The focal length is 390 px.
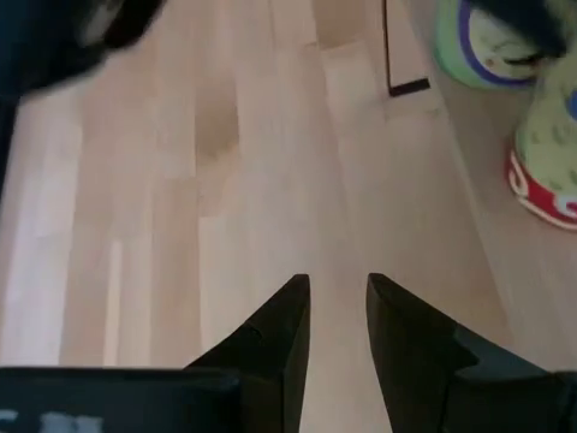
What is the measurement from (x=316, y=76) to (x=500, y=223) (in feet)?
0.936

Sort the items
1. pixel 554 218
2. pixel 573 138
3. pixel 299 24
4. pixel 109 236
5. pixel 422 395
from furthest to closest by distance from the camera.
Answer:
pixel 299 24 > pixel 109 236 > pixel 554 218 > pixel 573 138 > pixel 422 395

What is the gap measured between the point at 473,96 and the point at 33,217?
44.7 centimetres

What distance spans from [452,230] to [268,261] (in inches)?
6.13

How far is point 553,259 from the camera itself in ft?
0.491

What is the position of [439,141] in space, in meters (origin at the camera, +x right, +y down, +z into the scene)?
(0.133, -0.066, 0.339)

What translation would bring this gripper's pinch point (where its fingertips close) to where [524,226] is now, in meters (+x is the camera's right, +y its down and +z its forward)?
(0.084, -0.016, 0.048)

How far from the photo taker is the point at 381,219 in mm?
328

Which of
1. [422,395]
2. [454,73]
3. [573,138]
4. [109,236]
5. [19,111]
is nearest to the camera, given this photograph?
[422,395]

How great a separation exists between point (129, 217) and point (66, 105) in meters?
0.193

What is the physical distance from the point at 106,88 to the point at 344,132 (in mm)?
301

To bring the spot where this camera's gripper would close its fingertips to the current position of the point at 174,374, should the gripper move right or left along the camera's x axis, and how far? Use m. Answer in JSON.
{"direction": "left", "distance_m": 0.024}

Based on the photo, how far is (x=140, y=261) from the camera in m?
0.376

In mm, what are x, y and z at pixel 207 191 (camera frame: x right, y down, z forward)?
(-79, -24, 384)

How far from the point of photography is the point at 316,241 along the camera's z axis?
33.7 cm

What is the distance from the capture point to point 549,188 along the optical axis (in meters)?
0.137

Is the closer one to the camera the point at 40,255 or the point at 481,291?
the point at 481,291

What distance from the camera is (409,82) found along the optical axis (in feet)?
1.202

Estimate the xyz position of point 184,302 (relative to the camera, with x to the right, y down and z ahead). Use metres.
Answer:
(-0.093, 0.077, 0.350)

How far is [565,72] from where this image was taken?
0.102m

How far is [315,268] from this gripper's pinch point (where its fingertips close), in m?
0.221

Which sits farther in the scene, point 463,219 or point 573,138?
point 463,219

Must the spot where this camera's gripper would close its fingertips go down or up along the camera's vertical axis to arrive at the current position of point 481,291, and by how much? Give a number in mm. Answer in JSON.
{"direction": "down", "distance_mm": 37}

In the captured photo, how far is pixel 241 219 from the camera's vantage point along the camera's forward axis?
14.31 inches

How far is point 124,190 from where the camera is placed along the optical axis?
41.1cm

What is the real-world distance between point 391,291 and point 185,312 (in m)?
0.287

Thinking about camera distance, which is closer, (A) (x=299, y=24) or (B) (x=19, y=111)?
(A) (x=299, y=24)
